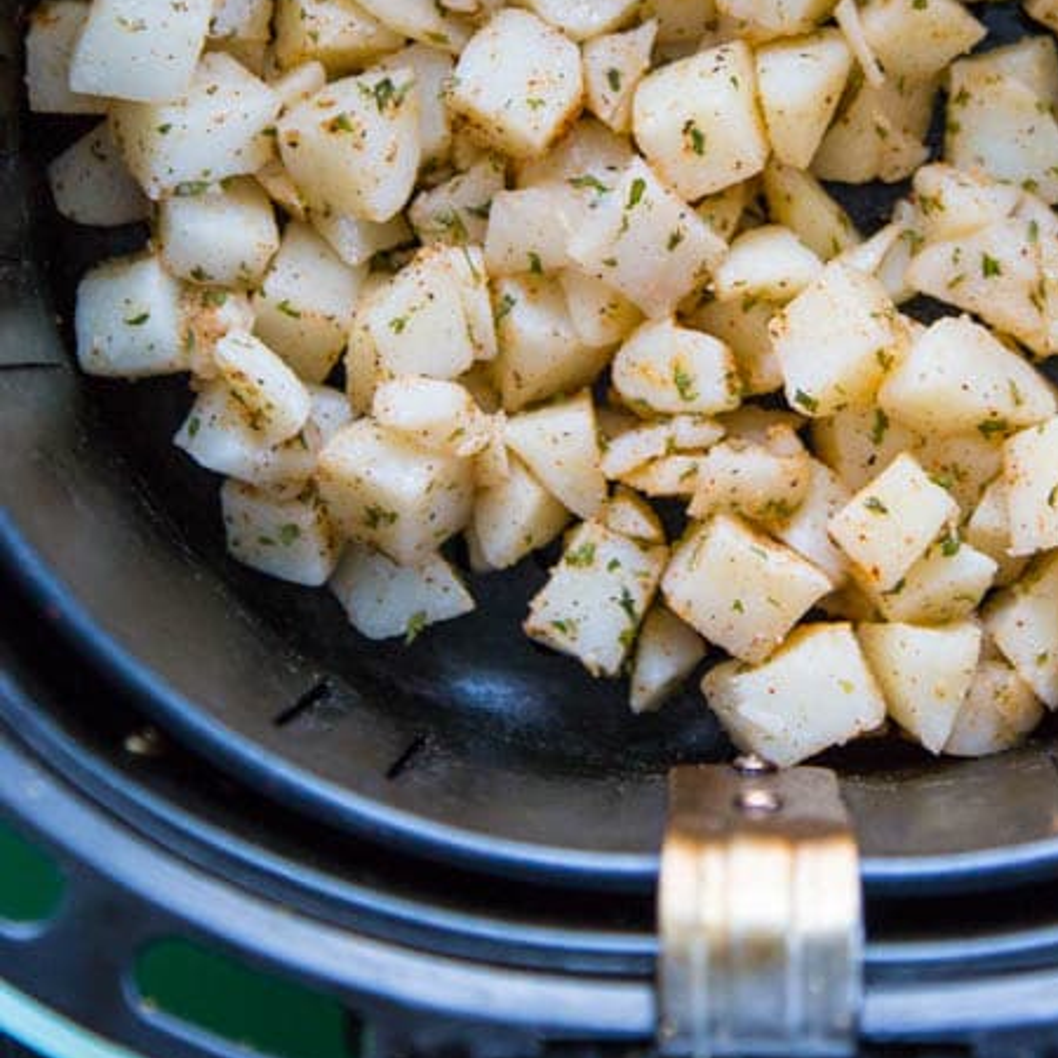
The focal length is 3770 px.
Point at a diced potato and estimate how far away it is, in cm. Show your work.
Pixel: (741, 586)
Endpoints: (671, 558), (807, 612)
Apparent size = sqrt((807 - 671)^2 + (612 - 558)^2) = 146 px
True size: about 1.8 cm
Depth = focal length * true size / apparent size = 3770 * 1.8 / 146 = 46.5 cm
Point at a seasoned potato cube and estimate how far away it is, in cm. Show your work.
Pixel: (798, 697)
Endpoints: (718, 718), (871, 678)
Apparent size = sqrt((871 - 718)^2 + (718 - 678)^2) = 158 px
True size: about 1.9 cm
Depth = focal length * true size / apparent size = 3770 * 1.9 / 158 = 45.3 cm
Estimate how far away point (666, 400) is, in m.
0.47
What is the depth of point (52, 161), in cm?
48.4
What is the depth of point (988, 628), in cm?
47.5
